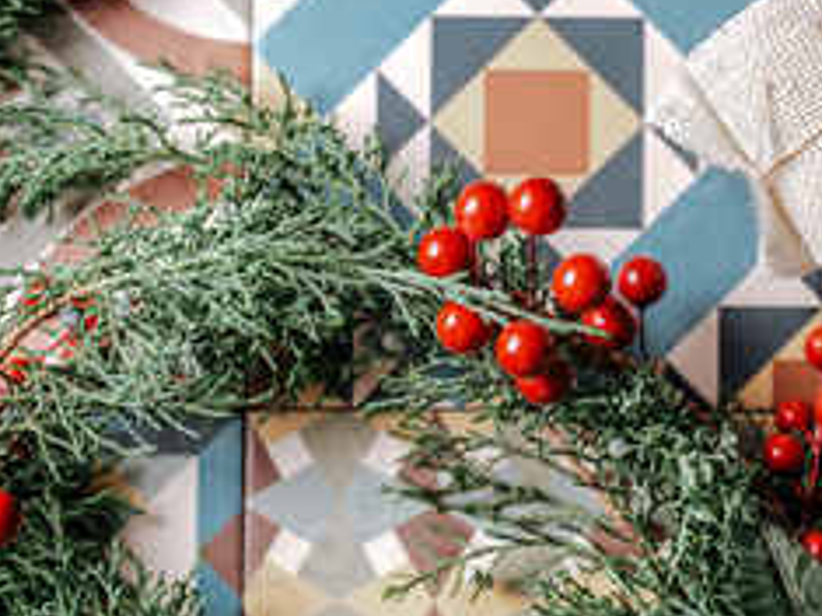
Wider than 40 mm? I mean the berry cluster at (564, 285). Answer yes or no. Yes.
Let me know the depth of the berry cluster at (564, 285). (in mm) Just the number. 531
